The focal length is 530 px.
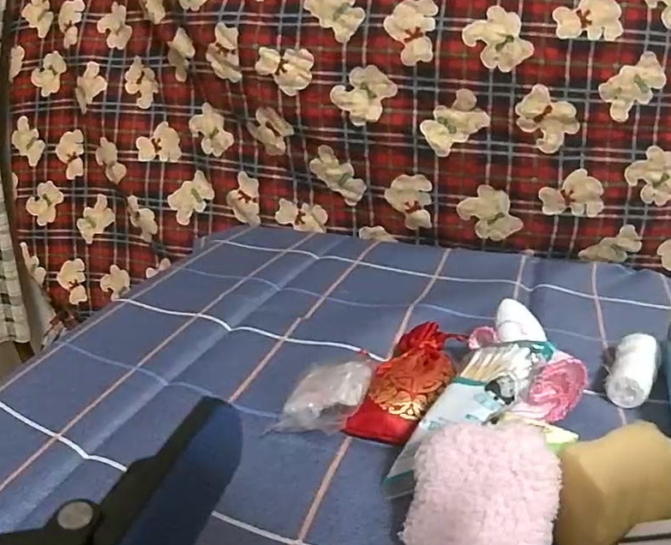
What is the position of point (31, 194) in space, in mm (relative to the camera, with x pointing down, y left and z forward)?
(-123, 532, 786)

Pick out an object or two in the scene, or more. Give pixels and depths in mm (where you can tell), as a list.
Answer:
- clear plastic bag [326, 392]
- red bear-print blanket [514, 10]: 485 mm
- yellow sponge [621, 494]: 185 mm
- red pouch [400, 393]: 314 mm

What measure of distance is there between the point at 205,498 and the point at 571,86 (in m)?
0.541

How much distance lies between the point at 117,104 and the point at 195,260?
0.321 meters

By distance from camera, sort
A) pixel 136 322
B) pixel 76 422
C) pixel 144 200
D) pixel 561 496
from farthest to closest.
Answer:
pixel 144 200, pixel 136 322, pixel 76 422, pixel 561 496

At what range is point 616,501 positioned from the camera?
18.5 centimetres

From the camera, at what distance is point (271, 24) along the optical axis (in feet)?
1.898

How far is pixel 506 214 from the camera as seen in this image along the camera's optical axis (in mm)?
582

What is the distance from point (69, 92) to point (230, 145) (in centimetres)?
31.6

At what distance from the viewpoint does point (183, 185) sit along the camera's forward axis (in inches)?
29.38

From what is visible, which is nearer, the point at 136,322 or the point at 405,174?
the point at 136,322

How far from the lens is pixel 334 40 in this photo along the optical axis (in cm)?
56.2

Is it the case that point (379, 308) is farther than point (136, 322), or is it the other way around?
point (379, 308)

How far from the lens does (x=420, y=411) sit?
0.309 metres

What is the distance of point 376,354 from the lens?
404 millimetres

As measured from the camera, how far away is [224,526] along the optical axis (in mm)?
250

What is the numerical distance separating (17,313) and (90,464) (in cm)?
69.8

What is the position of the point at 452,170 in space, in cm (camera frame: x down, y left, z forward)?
(-11.7, -13.2, 57.9)
